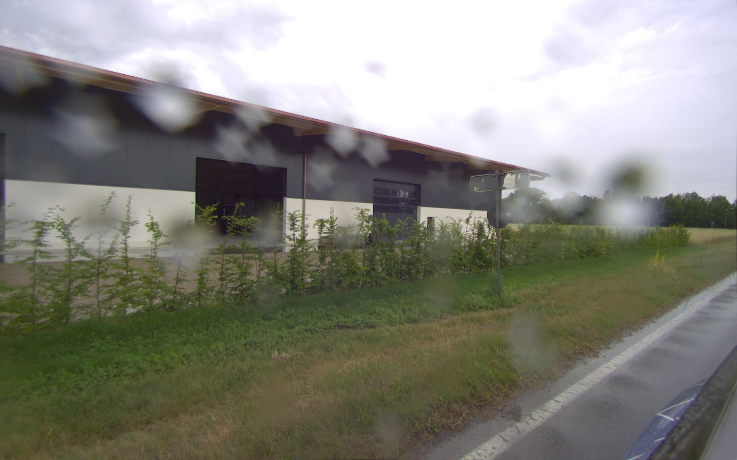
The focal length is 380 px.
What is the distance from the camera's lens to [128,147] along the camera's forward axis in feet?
65.2

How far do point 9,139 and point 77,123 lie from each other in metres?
2.67

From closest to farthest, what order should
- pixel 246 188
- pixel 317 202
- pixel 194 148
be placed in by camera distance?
pixel 194 148, pixel 317 202, pixel 246 188

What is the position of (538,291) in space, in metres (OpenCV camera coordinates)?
(4.30, 1.57, 9.38)

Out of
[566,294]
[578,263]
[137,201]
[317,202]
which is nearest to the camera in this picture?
[566,294]

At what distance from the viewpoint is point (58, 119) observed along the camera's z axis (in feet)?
59.0

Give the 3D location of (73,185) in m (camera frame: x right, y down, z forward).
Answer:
(-14.01, -1.87, 18.40)

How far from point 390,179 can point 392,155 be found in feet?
6.56

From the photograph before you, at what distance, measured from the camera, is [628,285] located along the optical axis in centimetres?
933

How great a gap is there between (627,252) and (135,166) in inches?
1075

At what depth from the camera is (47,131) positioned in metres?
17.7

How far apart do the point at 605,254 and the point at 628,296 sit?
541 inches

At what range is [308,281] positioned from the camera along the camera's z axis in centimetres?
820

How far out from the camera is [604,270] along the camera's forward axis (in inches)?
579

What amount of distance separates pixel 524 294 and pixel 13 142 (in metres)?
21.6

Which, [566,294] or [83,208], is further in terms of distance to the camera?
[83,208]

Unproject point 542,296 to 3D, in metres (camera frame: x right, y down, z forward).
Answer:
(4.16, 1.58, 8.86)

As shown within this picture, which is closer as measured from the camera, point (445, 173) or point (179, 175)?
point (179, 175)

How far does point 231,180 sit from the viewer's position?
45603 mm

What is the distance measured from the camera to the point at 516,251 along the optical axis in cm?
1468

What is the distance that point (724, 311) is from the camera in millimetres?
6657

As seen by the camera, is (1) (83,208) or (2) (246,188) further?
(2) (246,188)

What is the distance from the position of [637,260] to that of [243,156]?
22.6m
